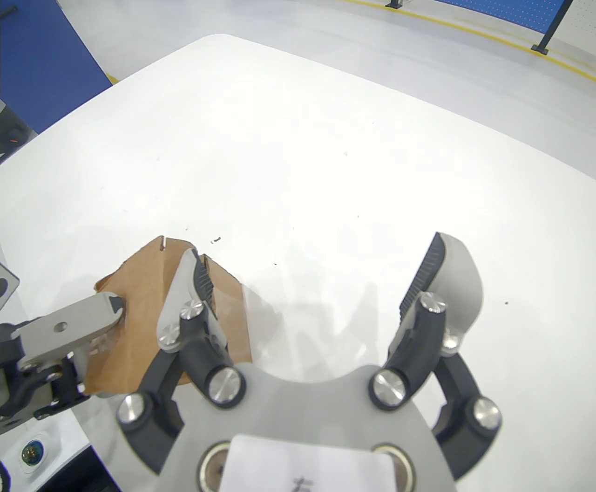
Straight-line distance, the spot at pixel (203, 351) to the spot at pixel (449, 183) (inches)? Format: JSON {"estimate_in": 12.9}
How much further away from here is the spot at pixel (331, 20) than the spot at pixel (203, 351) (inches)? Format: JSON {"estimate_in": 82.7}
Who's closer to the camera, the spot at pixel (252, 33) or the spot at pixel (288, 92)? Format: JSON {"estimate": "spot at pixel (288, 92)"}
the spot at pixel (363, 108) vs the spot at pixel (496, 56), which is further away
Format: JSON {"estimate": "spot at pixel (496, 56)"}
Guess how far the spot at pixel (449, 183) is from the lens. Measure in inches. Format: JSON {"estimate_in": 11.4}
